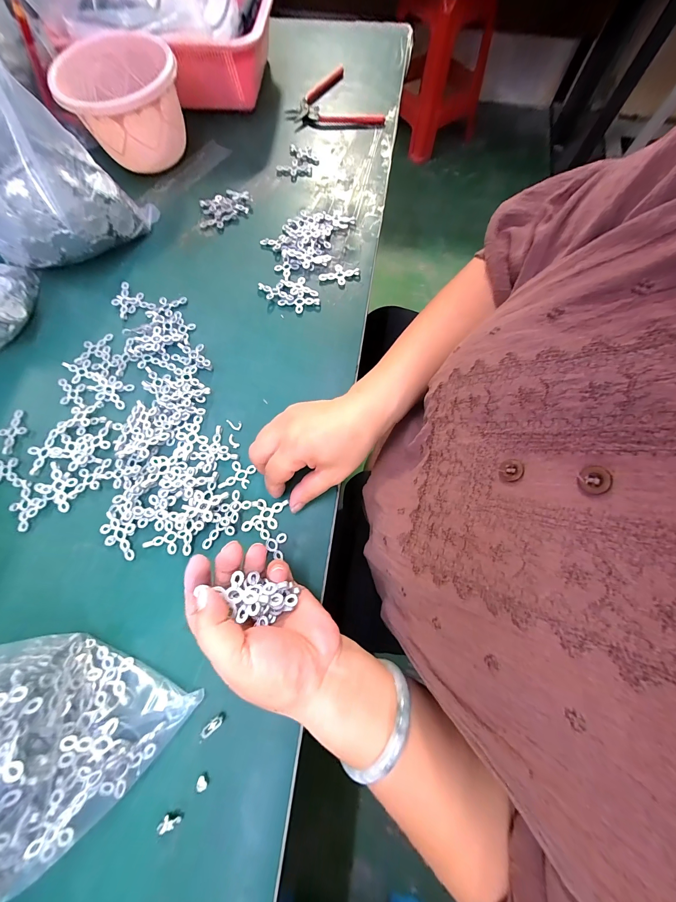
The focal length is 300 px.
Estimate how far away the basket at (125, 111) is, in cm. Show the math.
Opposite edges: (134, 31), (135, 173)
Physical size across the view ~ 18.7 cm
Size in the image = sqrt((135 - 134)**2 + (173 - 31)**2) = 142 px
Distance = focal length * physical size / size in the image = 300 * 18.7 / 142 = 39.5 cm
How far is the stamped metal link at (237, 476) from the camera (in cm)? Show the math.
Opposite edges: (218, 488), (256, 470)
Physical size across the view ~ 4.1 cm
Size in the image = sqrt((256 - 218)**2 + (488 - 470)**2) = 42 px
Distance = focal length * physical size / size in the image = 300 * 4.1 / 42 = 29.3 cm
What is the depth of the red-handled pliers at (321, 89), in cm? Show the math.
Opposite edges: (286, 116), (385, 116)
Physical size across the view ~ 15.2 cm
Size in the image = 385 - 286 = 99 px
Distance = focal length * physical size / size in the image = 300 * 15.2 / 99 = 46.1 cm
